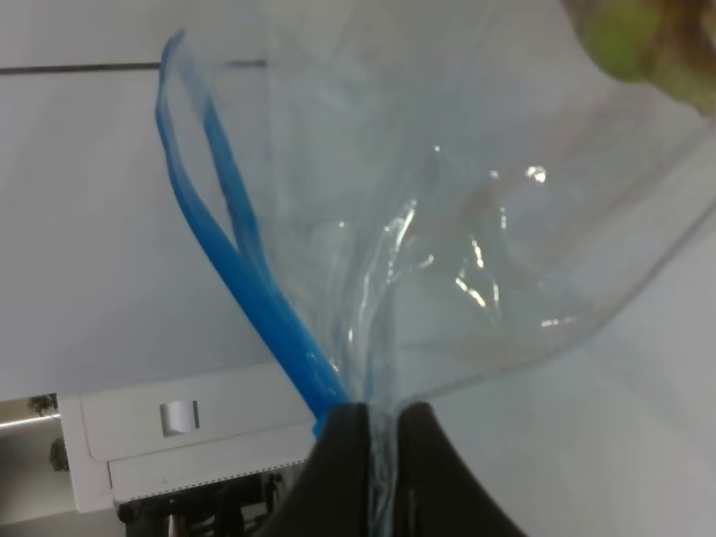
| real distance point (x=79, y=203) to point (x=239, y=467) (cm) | 97.5 |
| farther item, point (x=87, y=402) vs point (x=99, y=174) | point (x=87, y=402) |
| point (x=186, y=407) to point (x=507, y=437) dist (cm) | 128.6 |
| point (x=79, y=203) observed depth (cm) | 76.0 |
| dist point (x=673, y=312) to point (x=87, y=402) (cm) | 144.9 |
